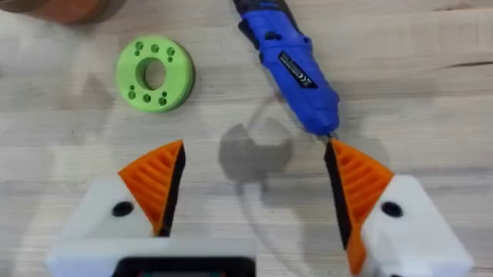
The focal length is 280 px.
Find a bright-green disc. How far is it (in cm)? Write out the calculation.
Location: (151, 48)
Opposite edges: (116, 73), (193, 73)
Apparent size = 193 − 116 = 77 px
Real size ≈ 9.0 cm
Distance = focal length × real size ÷ apparent size = 280 × 9.0 ÷ 77 = 32.7 cm
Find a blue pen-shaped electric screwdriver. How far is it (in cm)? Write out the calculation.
Location: (267, 25)
Opposite edges: (272, 73), (312, 47)
Apparent size = √((312 − 272)² + (73 − 47)²) = 48 px
Real size ≈ 4.7 cm
Distance = focal length × real size ÷ apparent size = 280 × 4.7 ÷ 48 = 27.4 cm
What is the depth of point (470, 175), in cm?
31.0
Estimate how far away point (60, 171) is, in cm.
37.0
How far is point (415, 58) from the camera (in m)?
0.309
